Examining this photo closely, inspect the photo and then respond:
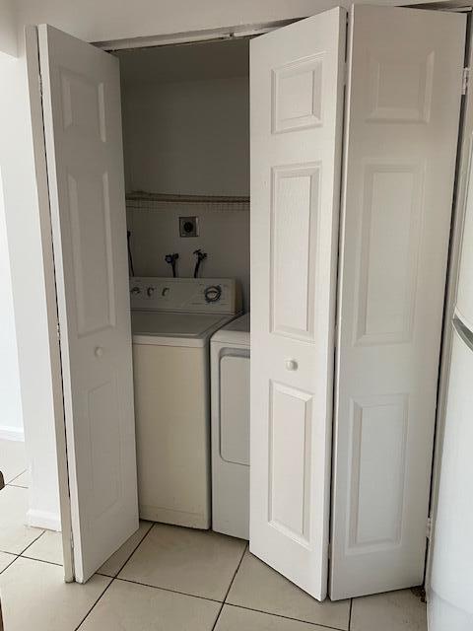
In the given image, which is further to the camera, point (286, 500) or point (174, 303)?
point (174, 303)

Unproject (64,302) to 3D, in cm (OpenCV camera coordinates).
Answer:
(-62, -5, 176)

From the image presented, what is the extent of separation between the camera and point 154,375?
2252 millimetres

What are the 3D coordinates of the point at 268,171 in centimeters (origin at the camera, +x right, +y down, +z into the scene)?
(12, -53, 178)

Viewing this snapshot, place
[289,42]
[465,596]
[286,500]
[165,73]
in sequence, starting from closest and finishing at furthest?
[465,596], [289,42], [286,500], [165,73]

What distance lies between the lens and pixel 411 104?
158 cm

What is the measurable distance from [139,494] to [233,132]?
2004 millimetres

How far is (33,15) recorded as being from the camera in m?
1.97

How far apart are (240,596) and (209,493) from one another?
0.49m

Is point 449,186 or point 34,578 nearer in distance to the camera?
point 449,186

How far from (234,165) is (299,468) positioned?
1739 millimetres

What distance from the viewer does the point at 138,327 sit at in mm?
2367

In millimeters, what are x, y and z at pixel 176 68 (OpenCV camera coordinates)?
(-305, -1264, 2492)

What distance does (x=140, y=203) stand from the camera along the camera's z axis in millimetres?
2973

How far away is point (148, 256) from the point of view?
9.90 ft

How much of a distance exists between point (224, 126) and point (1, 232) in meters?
1.56

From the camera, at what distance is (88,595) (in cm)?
193

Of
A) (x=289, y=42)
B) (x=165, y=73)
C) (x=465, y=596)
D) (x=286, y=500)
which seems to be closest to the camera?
(x=465, y=596)

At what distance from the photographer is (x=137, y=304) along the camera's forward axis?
112 inches

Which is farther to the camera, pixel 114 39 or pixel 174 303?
pixel 174 303

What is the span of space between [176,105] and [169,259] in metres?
0.89

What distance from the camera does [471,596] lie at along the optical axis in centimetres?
117

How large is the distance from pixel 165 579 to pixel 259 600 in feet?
1.34
